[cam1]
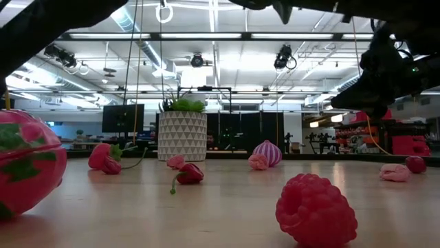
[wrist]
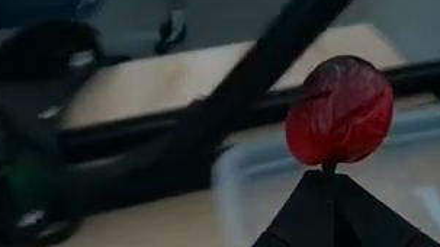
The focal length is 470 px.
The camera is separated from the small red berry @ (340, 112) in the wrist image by 10.4 centimetres.
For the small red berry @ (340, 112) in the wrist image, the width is 2.1 centimetres.
